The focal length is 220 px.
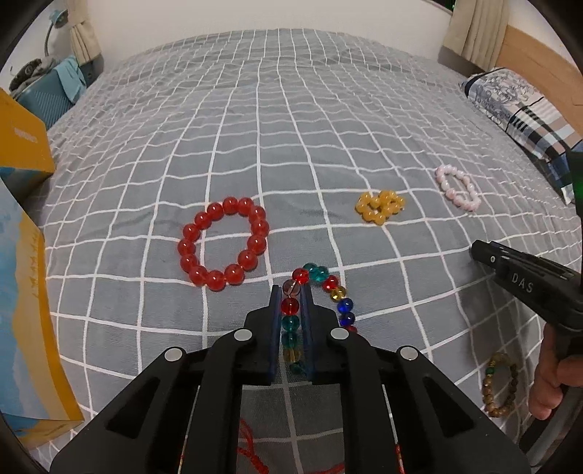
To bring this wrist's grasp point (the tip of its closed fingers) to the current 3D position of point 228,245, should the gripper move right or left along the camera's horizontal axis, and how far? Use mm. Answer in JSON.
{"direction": "left", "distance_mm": 45}

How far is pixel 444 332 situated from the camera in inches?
4.99

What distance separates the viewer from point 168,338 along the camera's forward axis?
12.1 cm

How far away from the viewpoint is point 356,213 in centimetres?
18.0

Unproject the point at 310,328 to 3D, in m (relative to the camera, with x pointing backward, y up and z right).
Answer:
(-0.079, -0.033, 0.008)

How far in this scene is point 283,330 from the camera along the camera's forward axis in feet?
0.387

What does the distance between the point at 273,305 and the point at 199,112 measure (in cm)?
32.9

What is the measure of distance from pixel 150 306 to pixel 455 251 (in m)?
0.255

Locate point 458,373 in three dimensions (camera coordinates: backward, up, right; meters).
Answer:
(-0.108, -0.099, 0.125)

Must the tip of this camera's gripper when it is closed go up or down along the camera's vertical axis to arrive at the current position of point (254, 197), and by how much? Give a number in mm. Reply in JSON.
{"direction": "up", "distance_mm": 70}

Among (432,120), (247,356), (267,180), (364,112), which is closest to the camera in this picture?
(247,356)

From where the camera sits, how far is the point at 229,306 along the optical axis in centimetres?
13.9

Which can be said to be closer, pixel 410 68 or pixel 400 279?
pixel 400 279

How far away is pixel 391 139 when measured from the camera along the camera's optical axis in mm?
261

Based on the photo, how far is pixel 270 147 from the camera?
225mm

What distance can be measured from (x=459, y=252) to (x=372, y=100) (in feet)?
1.168

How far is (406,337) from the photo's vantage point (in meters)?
0.128

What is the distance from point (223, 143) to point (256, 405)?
0.812ft

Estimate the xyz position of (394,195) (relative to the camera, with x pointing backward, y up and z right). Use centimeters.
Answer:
(-19.0, 4.1, 9.7)

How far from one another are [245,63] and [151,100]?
29.3 cm

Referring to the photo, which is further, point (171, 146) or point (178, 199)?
point (171, 146)

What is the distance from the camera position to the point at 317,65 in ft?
1.642

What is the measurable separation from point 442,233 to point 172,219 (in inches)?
9.52

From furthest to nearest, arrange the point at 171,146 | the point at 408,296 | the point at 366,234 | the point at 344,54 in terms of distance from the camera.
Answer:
the point at 344,54, the point at 171,146, the point at 366,234, the point at 408,296

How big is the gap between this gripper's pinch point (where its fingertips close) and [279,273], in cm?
2.4

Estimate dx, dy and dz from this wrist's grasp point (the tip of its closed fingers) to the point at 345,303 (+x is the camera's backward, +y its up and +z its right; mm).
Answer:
(-5, -5, 36)
